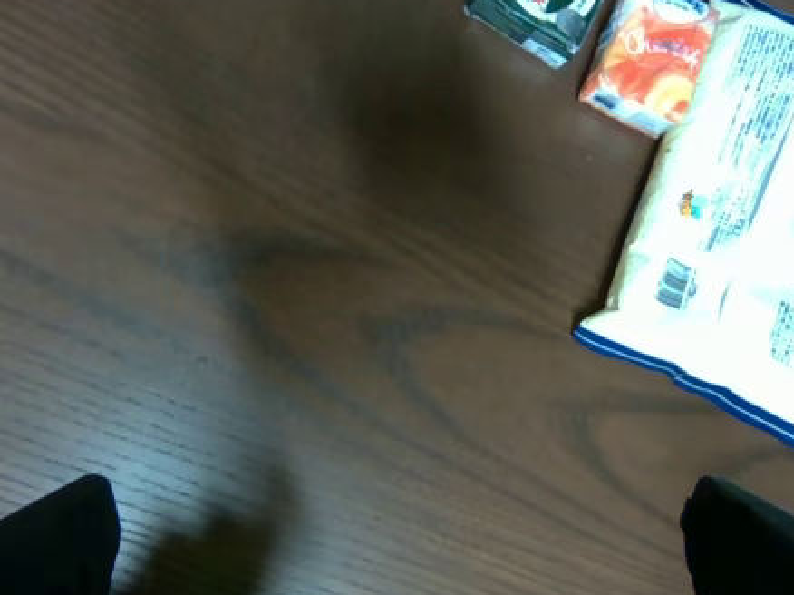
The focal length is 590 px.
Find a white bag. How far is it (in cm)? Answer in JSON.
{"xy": [724, 314], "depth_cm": 29.3}
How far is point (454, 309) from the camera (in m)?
0.30
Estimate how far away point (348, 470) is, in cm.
28.0
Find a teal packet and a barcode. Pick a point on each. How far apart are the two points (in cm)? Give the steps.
Teal packet: at (539, 9), depth ≈ 29.0 cm
Barcode: at (675, 282), depth ≈ 29.5 cm
Offset in the image plane ≈ 15.2 cm
Depth offset = 29.5 - 29.0 = 0.5 cm
Straight-line distance = √(offset in the image plane² + depth offset²) = √(15.2² + 0.5²) = 15.2 cm
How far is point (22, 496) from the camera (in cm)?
24.5
